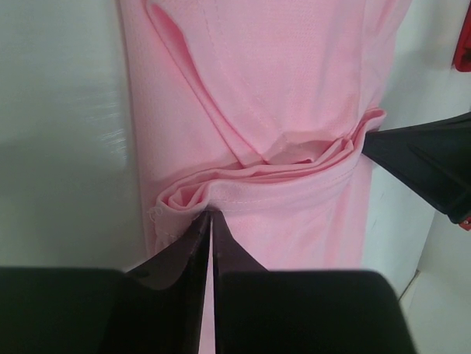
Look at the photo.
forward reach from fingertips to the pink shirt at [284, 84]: 59 millimeters
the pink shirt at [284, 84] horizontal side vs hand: right
